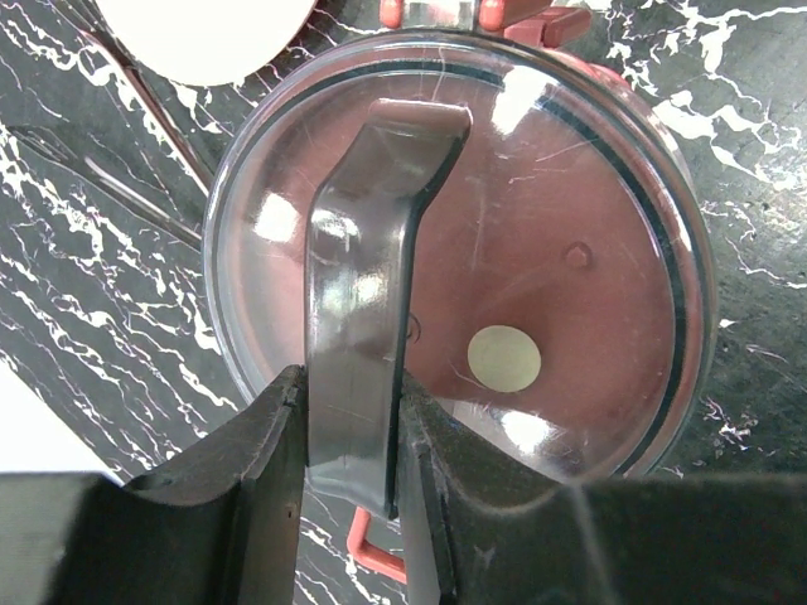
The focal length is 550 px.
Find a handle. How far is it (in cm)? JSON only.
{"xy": [385, 182], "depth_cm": 11.0}
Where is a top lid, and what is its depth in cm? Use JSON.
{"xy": [559, 347], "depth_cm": 14.4}
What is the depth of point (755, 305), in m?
0.264
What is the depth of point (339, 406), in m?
0.121
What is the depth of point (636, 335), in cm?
13.2
